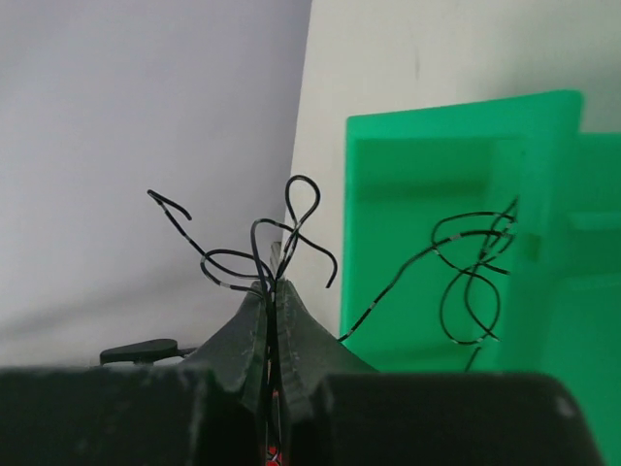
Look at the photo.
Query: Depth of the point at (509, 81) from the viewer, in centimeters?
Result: Looks like 21.0 centimeters.
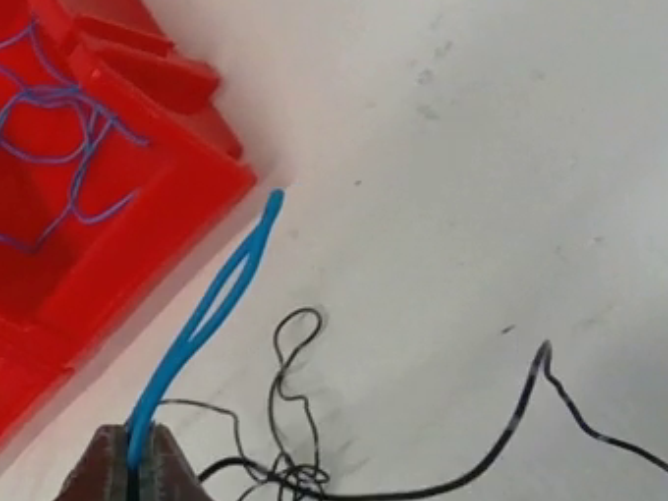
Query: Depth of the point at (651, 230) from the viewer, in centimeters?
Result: Looks like 25.9 centimeters.
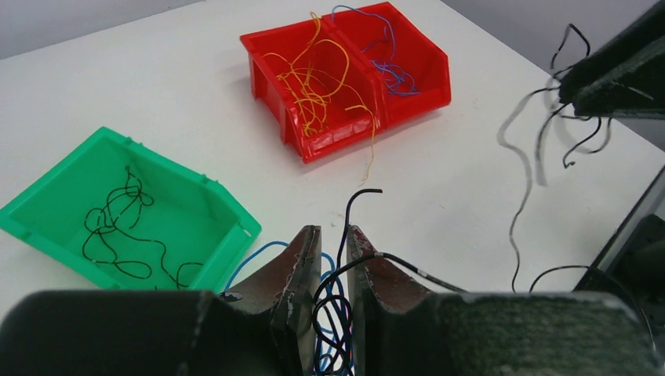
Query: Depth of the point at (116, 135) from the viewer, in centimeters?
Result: Looks like 33.0 centimeters.
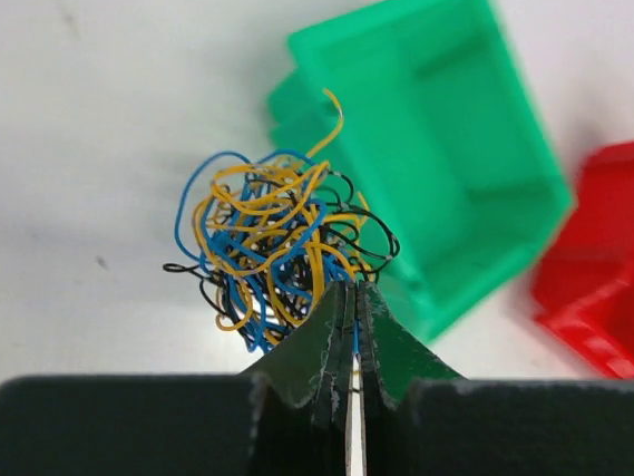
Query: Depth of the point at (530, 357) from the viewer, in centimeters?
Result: Looks like 35.3 centimeters.
